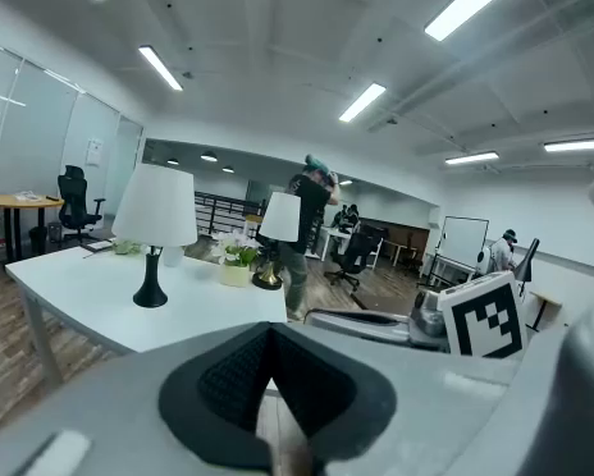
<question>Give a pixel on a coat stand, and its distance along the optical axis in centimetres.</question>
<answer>This photo doesn't show any coat stand.</answer>
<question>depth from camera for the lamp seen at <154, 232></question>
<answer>33 centimeters</answer>
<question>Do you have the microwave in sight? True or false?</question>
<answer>False</answer>
